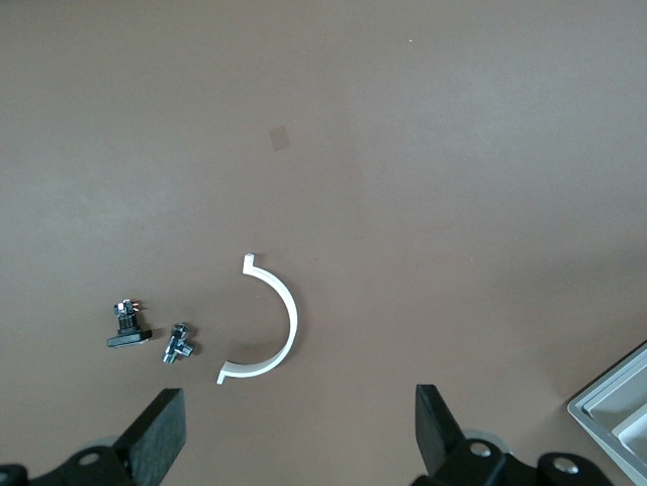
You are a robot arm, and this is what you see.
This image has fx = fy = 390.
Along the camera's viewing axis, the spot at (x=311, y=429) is 589 mm out.
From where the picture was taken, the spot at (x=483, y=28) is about 509 mm away.
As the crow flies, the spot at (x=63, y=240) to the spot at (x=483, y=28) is 656 mm.
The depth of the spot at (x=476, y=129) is 524 mm.
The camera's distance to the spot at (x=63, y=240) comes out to 570 mm.
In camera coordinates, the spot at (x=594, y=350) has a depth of 553 mm.
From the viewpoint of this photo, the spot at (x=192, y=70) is 532 mm away.
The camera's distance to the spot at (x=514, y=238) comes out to 539 mm.
